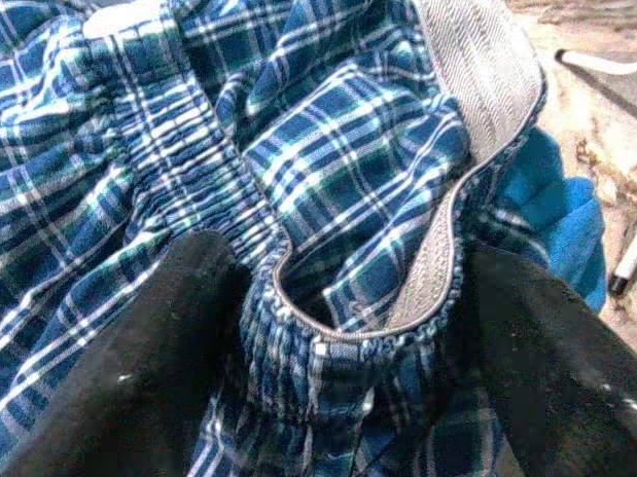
> checking depth order, point (237,245) or point (613,149) nearer the camera?
Point (237,245) is closer to the camera.
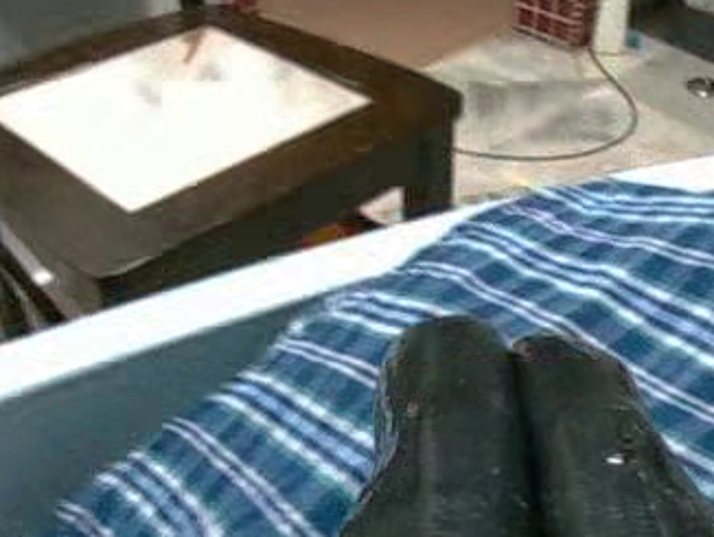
> checking depth order, point (99,384) or point (110,196) nearer the camera?
Point (99,384) is closer to the camera.
